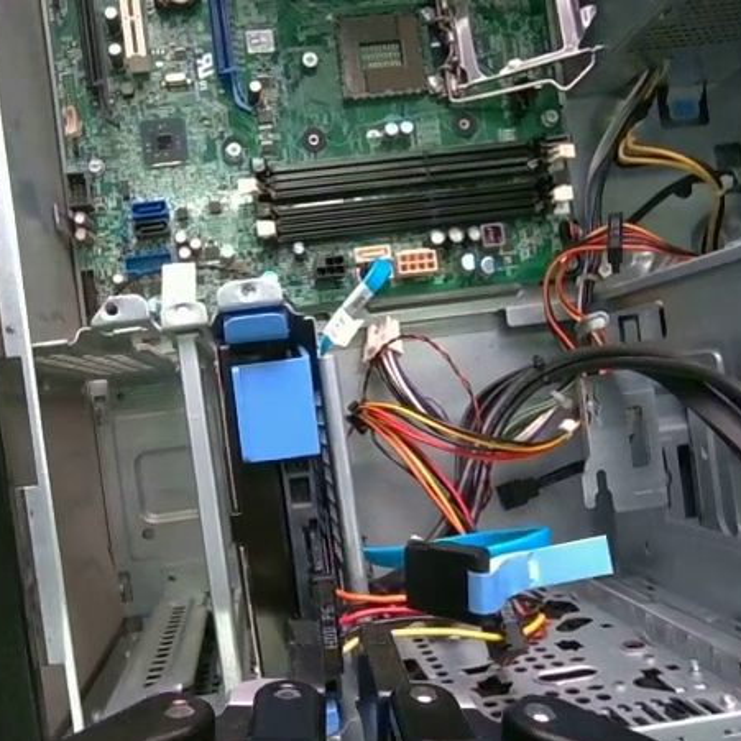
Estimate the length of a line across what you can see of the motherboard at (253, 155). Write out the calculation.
Physical span ≈ 23.6 cm
Endpoints: (64, 155), (559, 155)
Span in the image = 559 − 64 = 495 px
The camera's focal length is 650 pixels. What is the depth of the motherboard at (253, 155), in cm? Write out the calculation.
Depth = focal length × physical span / span in the image = 650 × 23.6 / 495 = 31.0 cm
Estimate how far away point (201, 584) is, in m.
0.324
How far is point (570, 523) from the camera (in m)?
0.339
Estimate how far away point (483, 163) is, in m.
0.316
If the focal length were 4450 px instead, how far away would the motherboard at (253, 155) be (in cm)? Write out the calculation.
Depth = focal length × physical span / span in the image = 4450 × 23.6 / 495 = 212.2 cm
